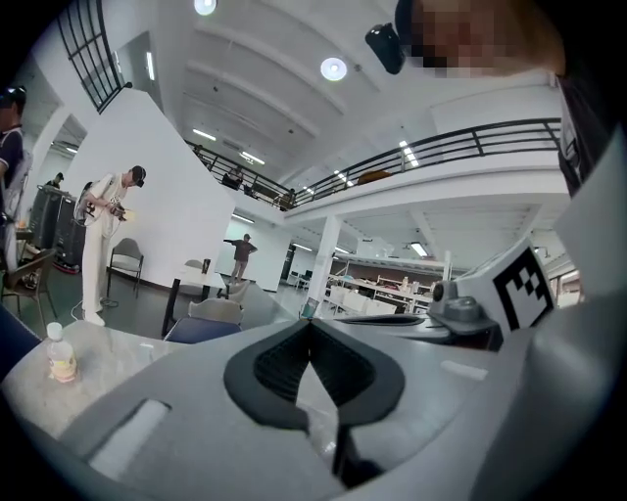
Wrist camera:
Measured point to point, the surface at (x=190, y=248) and the surface at (x=271, y=123) are 5.4 metres apart.
Between the surface at (x=339, y=116) and the surface at (x=271, y=123), the nearer to the camera turns out to be the surface at (x=339, y=116).
Measured from the camera, the surface at (x=175, y=223) is 2.0 metres away.
The surface at (x=187, y=159) and the surface at (x=361, y=120) sit about 4.5 metres from each other.
Seen from the camera, the surface at (x=187, y=159) lies at a depth of 2.0 metres.
Comparing the surface at (x=191, y=181) with the surface at (x=361, y=120), the object at greater depth is the surface at (x=361, y=120).
From the viewpoint of this photo, the surface at (x=190, y=248) is 2.2 metres away.
